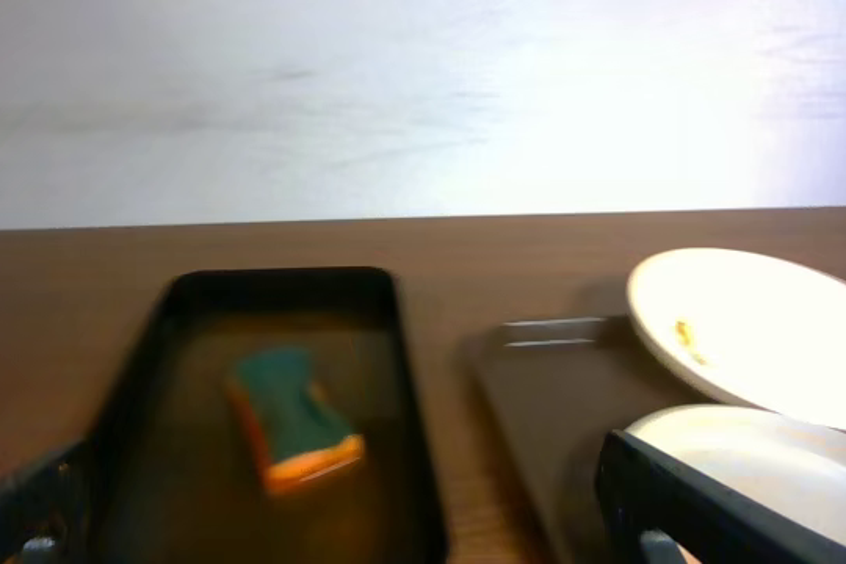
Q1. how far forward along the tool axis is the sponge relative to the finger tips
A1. 150 mm.

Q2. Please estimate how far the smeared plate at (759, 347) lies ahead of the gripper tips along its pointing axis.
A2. 248 mm.

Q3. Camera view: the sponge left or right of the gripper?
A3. Left.

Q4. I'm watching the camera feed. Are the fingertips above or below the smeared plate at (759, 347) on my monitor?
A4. Below.

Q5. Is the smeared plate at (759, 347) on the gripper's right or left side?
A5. Right.

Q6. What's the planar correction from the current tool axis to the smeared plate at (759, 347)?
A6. Right 306 mm, down 138 mm.

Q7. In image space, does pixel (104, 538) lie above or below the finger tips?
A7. Below.

